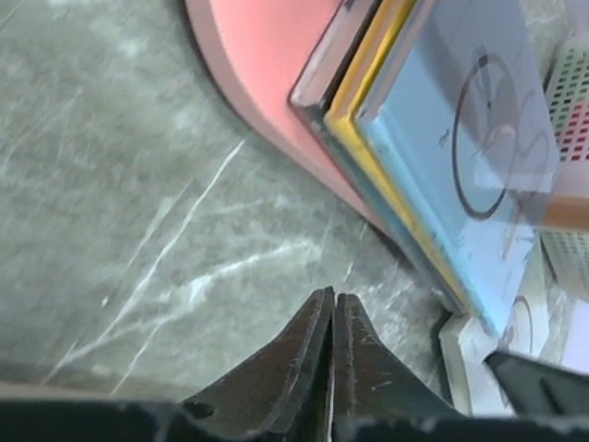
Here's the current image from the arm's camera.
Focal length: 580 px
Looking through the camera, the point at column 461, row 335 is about 0.454 m away.
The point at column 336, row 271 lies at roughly 0.360 m from the camera.
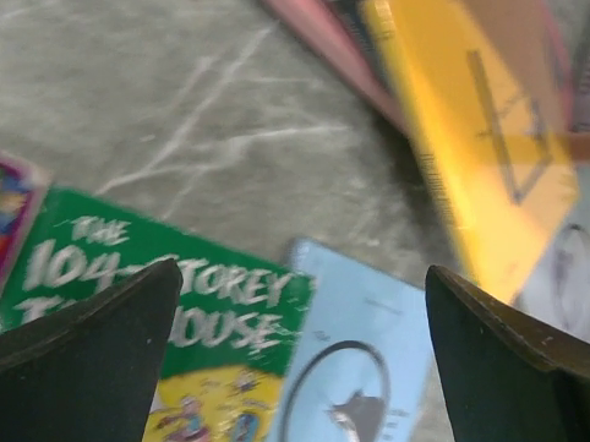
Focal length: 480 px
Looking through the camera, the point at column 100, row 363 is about 0.099 m away.
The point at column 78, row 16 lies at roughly 0.202 m from the camera.
